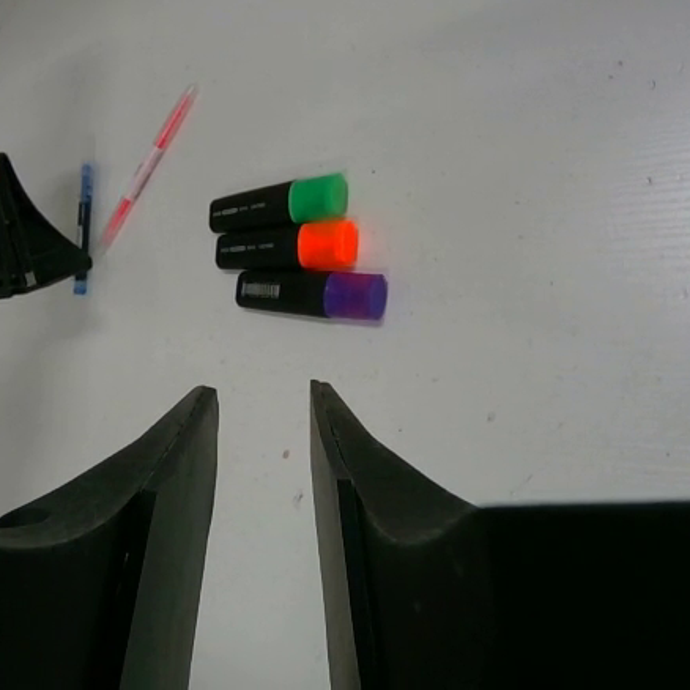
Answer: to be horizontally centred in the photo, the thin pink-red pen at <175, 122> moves right.
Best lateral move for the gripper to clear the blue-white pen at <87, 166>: right.
